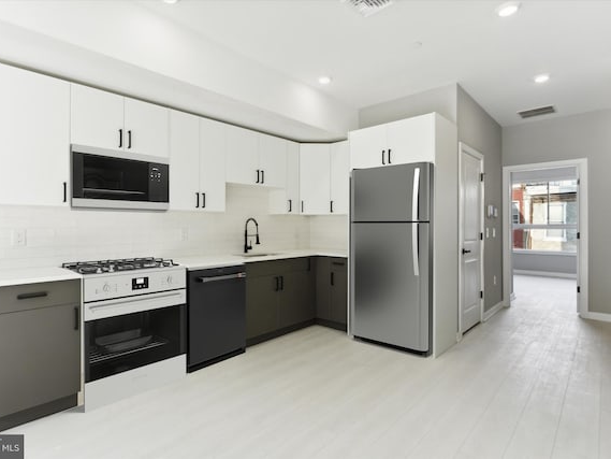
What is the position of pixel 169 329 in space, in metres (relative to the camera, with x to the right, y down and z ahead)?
(-1.11, 0.81, 2.89)

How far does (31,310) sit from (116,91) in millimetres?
1755

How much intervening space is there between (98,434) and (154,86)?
245cm

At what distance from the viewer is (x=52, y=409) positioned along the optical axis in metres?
2.29

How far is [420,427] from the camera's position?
2.28 meters

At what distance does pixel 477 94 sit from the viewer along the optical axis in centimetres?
434

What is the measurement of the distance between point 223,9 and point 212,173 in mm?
1415

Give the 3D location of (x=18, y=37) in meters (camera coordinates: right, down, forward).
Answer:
(-1.71, -1.15, 2.10)

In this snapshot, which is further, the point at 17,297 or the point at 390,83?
the point at 390,83

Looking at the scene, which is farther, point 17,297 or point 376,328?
point 376,328

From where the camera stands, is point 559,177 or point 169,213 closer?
point 169,213

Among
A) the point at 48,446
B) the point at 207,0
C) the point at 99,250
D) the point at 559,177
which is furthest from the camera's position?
the point at 559,177

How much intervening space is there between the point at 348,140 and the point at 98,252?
9.48ft

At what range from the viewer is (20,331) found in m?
2.14

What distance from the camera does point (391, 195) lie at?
12.0 feet

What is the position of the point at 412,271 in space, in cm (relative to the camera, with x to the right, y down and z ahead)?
(103, 40, 353)

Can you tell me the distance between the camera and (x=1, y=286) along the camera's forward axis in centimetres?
205

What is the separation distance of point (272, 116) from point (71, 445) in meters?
3.04

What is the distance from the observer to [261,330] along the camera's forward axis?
3719mm

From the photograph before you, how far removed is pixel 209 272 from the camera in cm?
315

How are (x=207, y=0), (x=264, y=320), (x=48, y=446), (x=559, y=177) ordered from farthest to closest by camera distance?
1. (x=559, y=177)
2. (x=264, y=320)
3. (x=207, y=0)
4. (x=48, y=446)

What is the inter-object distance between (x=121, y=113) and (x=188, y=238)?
1.38m

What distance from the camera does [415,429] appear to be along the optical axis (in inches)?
88.7
